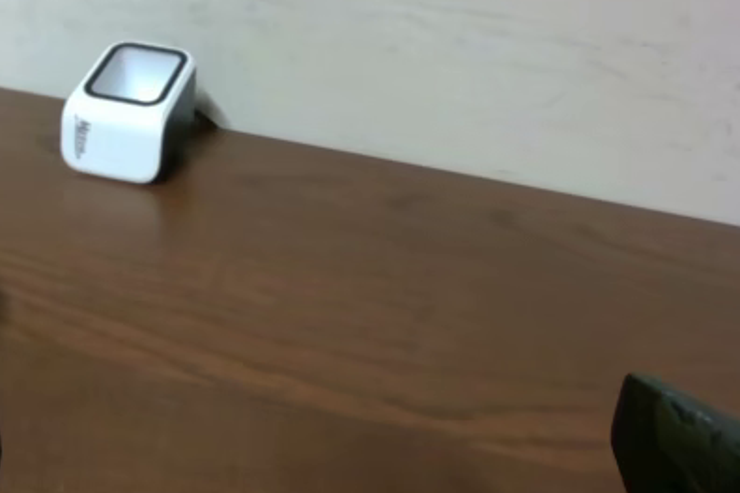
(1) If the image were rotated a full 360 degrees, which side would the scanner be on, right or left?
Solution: left
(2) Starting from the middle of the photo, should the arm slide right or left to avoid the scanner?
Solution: right
